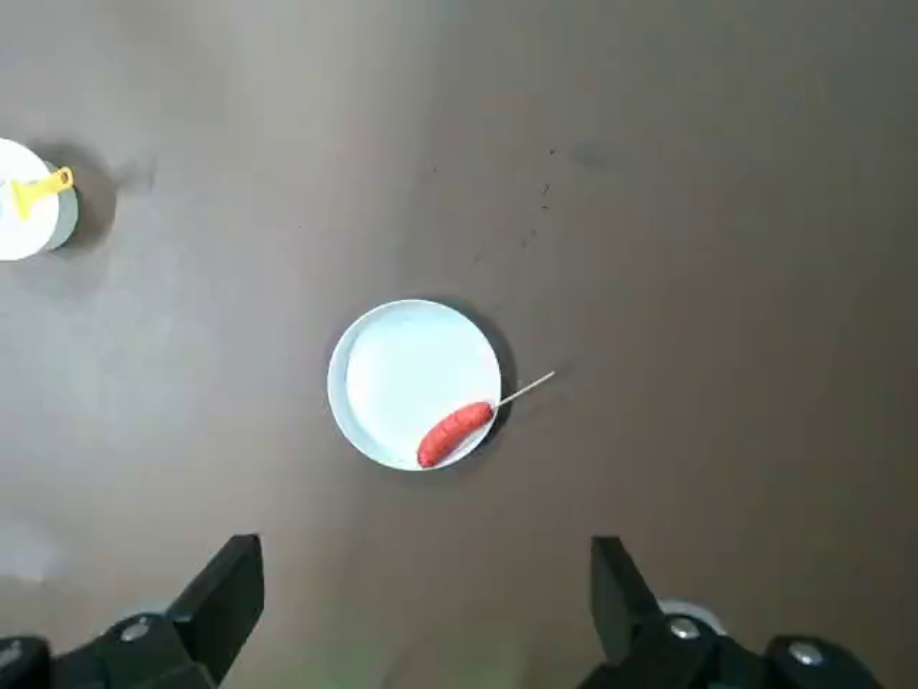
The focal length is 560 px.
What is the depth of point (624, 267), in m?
0.577
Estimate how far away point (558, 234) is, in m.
0.575
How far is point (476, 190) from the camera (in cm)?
57.3
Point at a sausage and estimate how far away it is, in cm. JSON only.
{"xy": [466, 419], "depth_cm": 57.6}
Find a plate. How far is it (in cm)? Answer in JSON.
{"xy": [412, 359], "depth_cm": 59.3}
